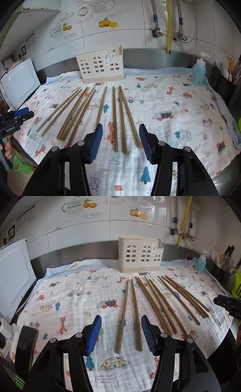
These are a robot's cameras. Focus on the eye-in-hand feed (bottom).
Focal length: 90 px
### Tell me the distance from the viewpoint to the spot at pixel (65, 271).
The spot at pixel (65, 271) sits about 388 millimeters away.

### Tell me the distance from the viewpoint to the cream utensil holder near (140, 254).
The cream utensil holder near (140, 254) sits about 327 millimeters away.

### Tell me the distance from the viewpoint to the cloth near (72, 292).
The cloth near (72, 292) sits about 267 millimeters away.

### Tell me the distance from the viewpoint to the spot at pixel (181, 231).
The spot at pixel (181, 231) sits about 408 millimeters away.

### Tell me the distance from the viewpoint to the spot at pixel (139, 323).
The spot at pixel (139, 323) sits about 192 millimeters away.

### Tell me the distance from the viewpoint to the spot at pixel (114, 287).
The spot at pixel (114, 287) sits about 292 millimeters away.

